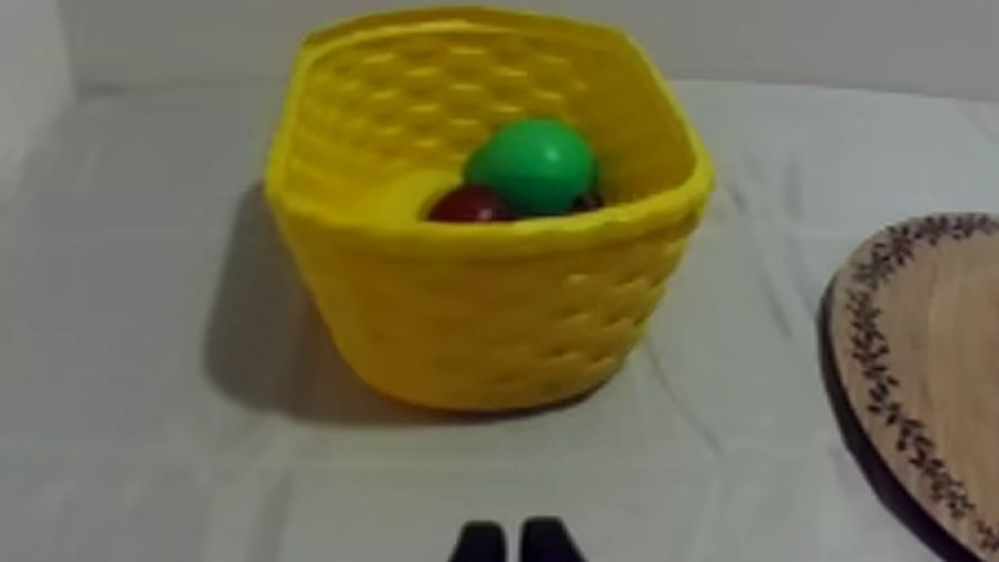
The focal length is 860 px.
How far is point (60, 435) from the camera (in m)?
0.363
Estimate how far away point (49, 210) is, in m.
0.508
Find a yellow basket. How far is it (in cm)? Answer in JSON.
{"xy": [484, 314], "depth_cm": 32.3}
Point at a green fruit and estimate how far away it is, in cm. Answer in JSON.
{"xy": [534, 157], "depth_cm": 43.6}
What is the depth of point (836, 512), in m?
0.337
